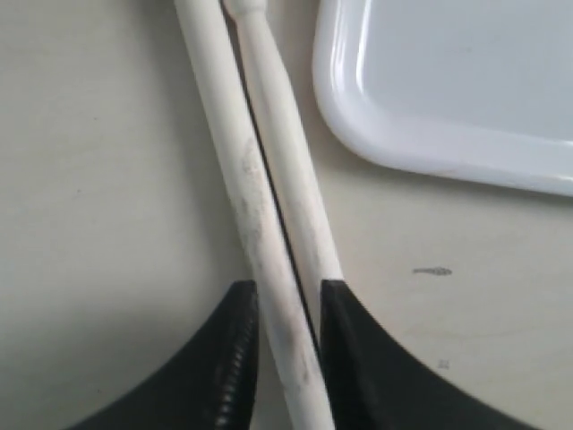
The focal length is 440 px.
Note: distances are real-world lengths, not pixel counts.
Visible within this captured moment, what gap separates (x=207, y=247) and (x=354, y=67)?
0.246 ft

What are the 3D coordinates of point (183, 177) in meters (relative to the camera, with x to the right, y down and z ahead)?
(-0.033, -0.005, 0.141)

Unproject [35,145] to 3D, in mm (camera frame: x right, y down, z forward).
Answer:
(-77, -15, 137)

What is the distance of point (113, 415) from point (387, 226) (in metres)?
0.106

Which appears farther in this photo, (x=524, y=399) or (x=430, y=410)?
(x=524, y=399)

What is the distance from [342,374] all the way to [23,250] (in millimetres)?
105

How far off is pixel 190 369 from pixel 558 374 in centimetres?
14.1

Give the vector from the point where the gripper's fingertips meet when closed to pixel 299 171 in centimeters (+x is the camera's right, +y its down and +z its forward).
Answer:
(0.3, -3.9, 1.9)

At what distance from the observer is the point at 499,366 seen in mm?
153

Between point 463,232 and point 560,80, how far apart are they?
0.206 ft

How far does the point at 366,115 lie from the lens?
5.69 inches

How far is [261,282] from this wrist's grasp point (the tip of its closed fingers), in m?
0.017

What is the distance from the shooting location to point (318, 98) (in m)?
0.141

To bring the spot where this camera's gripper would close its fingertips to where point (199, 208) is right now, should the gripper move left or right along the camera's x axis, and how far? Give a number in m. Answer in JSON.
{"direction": "left", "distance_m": 0.029}

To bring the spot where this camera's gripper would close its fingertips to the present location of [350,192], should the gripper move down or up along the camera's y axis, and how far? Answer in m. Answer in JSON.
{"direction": "up", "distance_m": 0.033}

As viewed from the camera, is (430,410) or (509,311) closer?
(430,410)

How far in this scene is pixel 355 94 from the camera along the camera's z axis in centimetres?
14.3

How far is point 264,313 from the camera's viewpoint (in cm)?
13.4

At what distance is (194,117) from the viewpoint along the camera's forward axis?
142mm

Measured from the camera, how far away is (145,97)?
0.460 ft

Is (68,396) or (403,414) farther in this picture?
(68,396)

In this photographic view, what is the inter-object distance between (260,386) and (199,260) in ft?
0.147

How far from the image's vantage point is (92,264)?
0.454 feet

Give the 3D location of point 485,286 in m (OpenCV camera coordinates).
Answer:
(0.069, 0.031, 0.152)

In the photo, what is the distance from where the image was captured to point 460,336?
151 millimetres
